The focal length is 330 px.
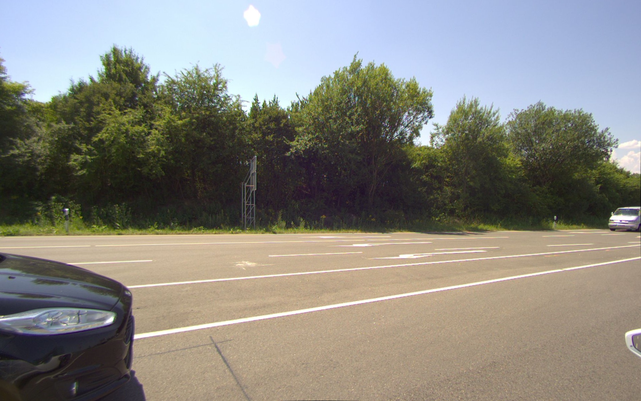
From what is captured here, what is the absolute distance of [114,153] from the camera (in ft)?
58.9

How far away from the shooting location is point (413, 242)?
515 inches

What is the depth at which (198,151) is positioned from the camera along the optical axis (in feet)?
69.1

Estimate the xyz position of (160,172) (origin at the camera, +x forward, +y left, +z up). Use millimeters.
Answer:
(18712, 9267, 1655)

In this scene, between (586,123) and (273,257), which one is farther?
(586,123)

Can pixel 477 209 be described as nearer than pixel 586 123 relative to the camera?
Yes

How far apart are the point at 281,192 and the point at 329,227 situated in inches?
214

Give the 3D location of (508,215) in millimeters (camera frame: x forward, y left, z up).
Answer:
(32400, -18327, -1163)

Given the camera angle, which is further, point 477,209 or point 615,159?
point 615,159

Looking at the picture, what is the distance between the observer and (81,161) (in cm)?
1849

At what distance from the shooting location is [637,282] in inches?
258

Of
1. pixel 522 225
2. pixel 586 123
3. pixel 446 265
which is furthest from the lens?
pixel 586 123

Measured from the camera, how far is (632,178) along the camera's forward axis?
45813 mm

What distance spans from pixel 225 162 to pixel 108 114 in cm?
708

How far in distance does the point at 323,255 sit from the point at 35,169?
1865 centimetres

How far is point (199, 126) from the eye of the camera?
70.8 feet

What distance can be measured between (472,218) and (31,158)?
3136 cm

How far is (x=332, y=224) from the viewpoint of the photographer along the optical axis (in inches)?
832

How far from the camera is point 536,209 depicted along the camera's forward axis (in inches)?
1350

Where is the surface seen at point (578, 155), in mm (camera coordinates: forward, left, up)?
(31673, -24653, 4376)

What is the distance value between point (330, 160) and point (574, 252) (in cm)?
1452

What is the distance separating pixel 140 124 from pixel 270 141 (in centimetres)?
776

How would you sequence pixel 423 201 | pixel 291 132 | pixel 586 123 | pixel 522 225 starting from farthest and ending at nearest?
pixel 586 123, pixel 423 201, pixel 522 225, pixel 291 132
